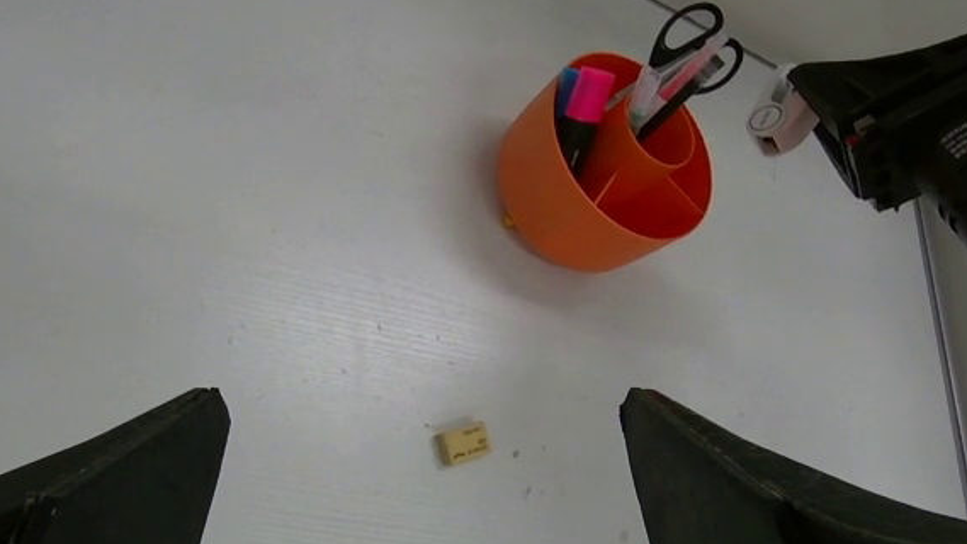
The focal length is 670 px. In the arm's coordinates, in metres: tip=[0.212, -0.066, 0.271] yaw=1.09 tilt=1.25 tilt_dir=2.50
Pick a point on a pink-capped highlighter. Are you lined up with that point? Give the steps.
Pink-capped highlighter: at (593, 85)
Going straight down, the gripper lands at: (236, 493)
Offset right in the image ≈ 0.185 m
Offset up in the image ≈ 0.255 m
Image right, in the arm's axes = (cos(yaw), sin(yaw)) = (cos(1.09), sin(1.09)) = (0.462, 0.887)
Image up, in the arm's axes = (-sin(yaw), cos(yaw)) = (-0.887, 0.462)
Move = offset right · image right + offset up · image up = 0.185 · (0.462, 0.887) + 0.255 · (-0.887, 0.462) = (-0.141, 0.282) m
New position = tip + move = (0.212, -0.066) + (-0.141, 0.282) = (0.071, 0.216) m
Distance to move = √((-0.141)² + 0.282²) = 0.315 m
Lined up (within 0.02 m)? 0.315 ≥ 0.02, so no
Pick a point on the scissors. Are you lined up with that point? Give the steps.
Scissors: at (670, 55)
Going straight down, the gripper lands at: (236, 493)
Offset right in the image ≈ 0.267 m
Offset up in the image ≈ 0.316 m
Image right, in the arm's axes = (cos(yaw), sin(yaw)) = (cos(1.09), sin(1.09)) = (0.462, 0.887)
Image up, in the arm's axes = (-sin(yaw), cos(yaw)) = (-0.887, 0.462)
Move = offset right · image right + offset up · image up = 0.267 · (0.462, 0.887) + 0.316 · (-0.887, 0.462) = (-0.157, 0.383) m
New position = tip + move = (0.212, -0.066) + (-0.157, 0.383) = (0.055, 0.317) m
Distance to move = √((-0.157)² + 0.383²) = 0.414 m
Lined up (within 0.02 m)? 0.414 ≥ 0.02, so no
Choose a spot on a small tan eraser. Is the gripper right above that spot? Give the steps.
Small tan eraser: at (463, 446)
Going straight down, the gripper lands at: (236, 493)
Offset right in the image ≈ 0.140 m
Offset up in the image ≈ 0.034 m
Image right, in the arm's axes = (cos(yaw), sin(yaw)) = (cos(1.09), sin(1.09)) = (0.462, 0.887)
Image up, in the arm's axes = (-sin(yaw), cos(yaw)) = (-0.887, 0.462)
Move = offset right · image right + offset up · image up = 0.140 · (0.462, 0.887) + 0.034 · (-0.887, 0.462) = (0.035, 0.140) m
New position = tip + move = (0.212, -0.066) + (0.035, 0.140) = (0.247, 0.074) m
Distance to move = √(0.035² + 0.140²) = 0.144 m
Lined up (within 0.02 m)? 0.144 ≥ 0.02, so no
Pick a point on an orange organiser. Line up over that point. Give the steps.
Orange organiser: at (639, 199)
Going straight down, the gripper lands at: (236, 493)
Offset right in the image ≈ 0.261 m
Offset up in the image ≈ 0.215 m
Image right, in the arm's axes = (cos(yaw), sin(yaw)) = (cos(1.09), sin(1.09)) = (0.462, 0.887)
Image up, in the arm's axes = (-sin(yaw), cos(yaw)) = (-0.887, 0.462)
Move = offset right · image right + offset up · image up = 0.261 · (0.462, 0.887) + 0.215 · (-0.887, 0.462) = (-0.070, 0.331) m
New position = tip + move = (0.212, -0.066) + (-0.070, 0.331) = (0.142, 0.265) m
Distance to move = √((-0.070)² + 0.331²) = 0.338 m
Already lined up (within 0.02 m)? 0.338 ≥ 0.02, so no
